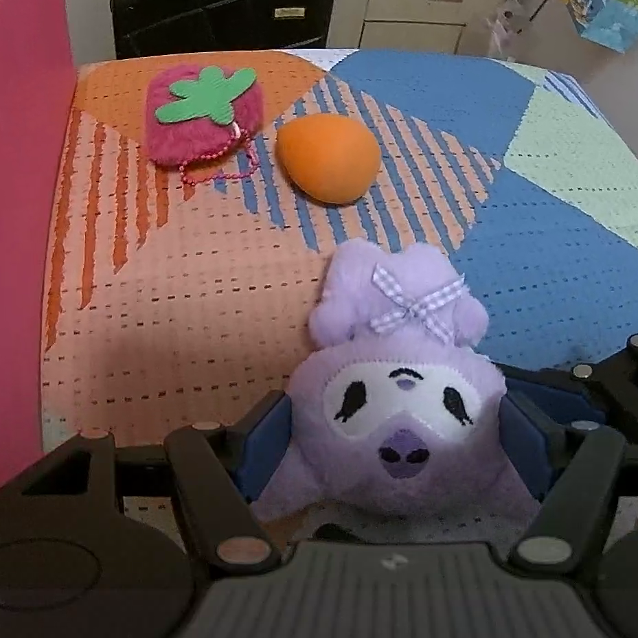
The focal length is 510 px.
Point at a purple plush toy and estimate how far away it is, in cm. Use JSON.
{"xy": [399, 408], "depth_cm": 13.9}
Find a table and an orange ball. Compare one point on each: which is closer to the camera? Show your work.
Table: pixel (557, 216), depth ≈ 27.3 cm
Orange ball: pixel (328, 156), depth ≈ 21.6 cm
Comparison: 21.6 < 27.3
Answer: orange ball
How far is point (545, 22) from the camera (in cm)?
98.3
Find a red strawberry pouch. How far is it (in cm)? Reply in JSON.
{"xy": [202, 116], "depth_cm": 20.9}
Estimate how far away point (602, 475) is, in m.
0.079
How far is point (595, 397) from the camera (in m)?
0.164
